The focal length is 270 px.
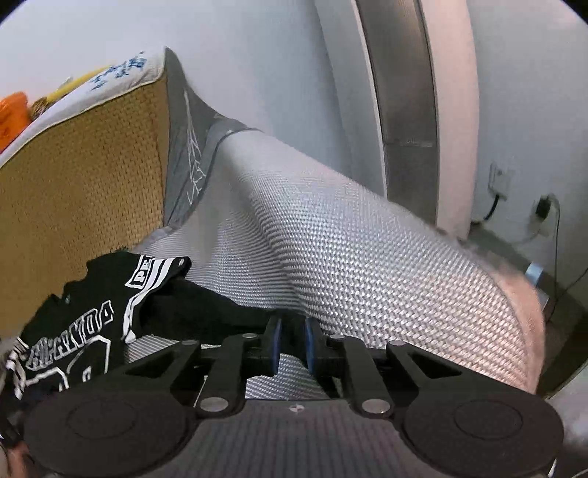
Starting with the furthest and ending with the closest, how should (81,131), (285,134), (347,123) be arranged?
(285,134), (347,123), (81,131)

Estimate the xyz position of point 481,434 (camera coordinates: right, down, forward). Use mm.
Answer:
(38, 35, 37)

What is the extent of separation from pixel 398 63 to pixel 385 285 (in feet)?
1.627

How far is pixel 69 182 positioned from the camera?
45.9 centimetres

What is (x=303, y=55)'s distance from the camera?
0.660 metres

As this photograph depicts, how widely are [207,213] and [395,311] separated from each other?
44.0 centimetres

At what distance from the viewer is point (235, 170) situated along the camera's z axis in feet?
1.245

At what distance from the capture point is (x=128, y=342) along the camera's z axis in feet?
1.209

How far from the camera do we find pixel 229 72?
2.082 feet

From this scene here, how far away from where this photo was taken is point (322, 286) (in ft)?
0.572

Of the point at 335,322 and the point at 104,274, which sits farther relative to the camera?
the point at 104,274

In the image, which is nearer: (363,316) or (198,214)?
(363,316)

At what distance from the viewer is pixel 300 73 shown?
0.696m

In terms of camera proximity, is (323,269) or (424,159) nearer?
(323,269)

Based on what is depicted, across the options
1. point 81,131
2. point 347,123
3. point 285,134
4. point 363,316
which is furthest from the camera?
point 285,134

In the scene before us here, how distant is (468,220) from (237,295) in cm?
68.7

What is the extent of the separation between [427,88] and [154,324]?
65.5cm

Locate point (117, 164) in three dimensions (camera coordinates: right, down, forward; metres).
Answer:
(-0.407, -0.223, 0.501)

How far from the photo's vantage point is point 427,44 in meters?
0.349

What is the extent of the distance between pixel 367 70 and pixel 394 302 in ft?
1.677

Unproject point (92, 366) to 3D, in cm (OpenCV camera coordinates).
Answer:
(-34.9, 18.1, 35.0)

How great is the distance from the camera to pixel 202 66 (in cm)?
59.6

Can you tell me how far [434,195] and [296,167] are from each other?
43.9cm
